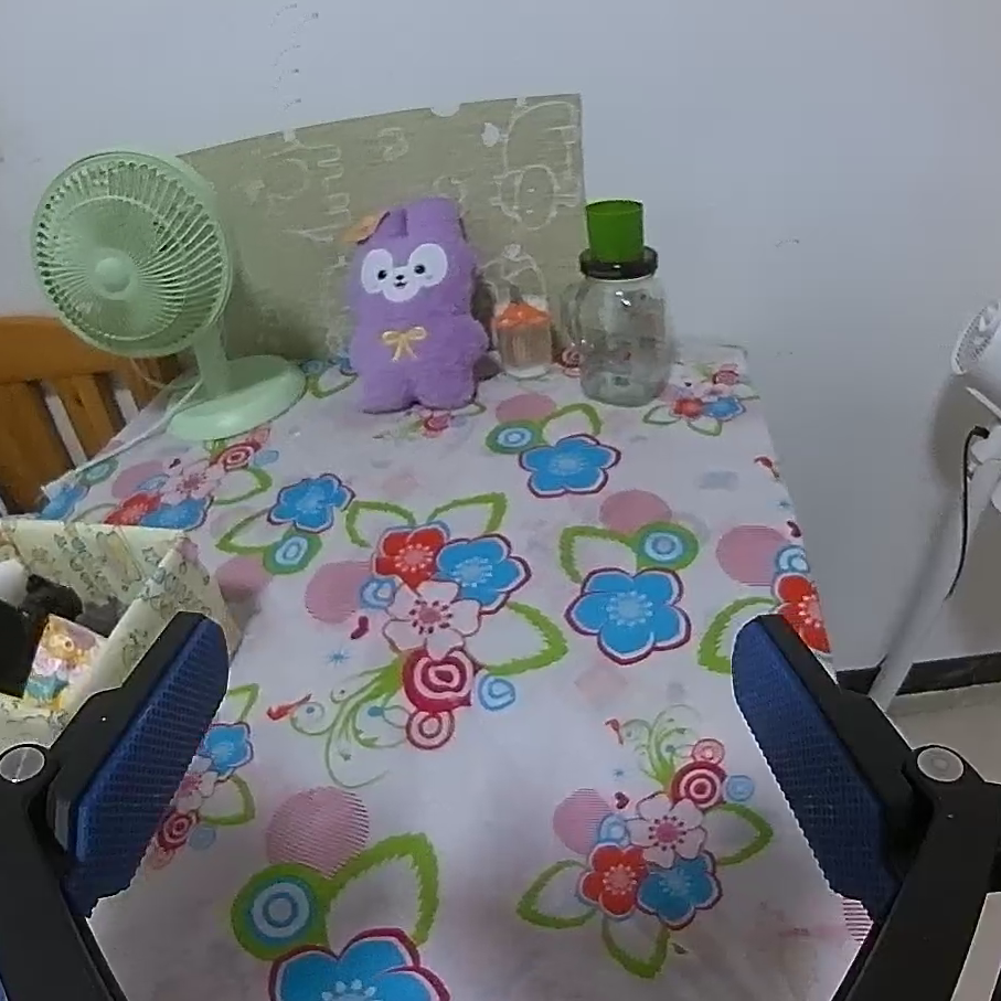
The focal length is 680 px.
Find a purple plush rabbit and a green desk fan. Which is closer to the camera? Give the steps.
Purple plush rabbit: pixel (418, 343), depth ≈ 65.6 cm
Green desk fan: pixel (130, 248), depth ≈ 54.3 cm
Depths: 54.3 < 65.6
Closer: green desk fan
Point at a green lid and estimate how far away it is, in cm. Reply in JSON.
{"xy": [615, 224], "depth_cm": 56.2}
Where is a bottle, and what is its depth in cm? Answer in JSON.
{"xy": [615, 313], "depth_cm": 59.9}
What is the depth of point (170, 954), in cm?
24.2
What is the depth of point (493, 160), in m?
0.678
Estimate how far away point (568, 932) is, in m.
0.249
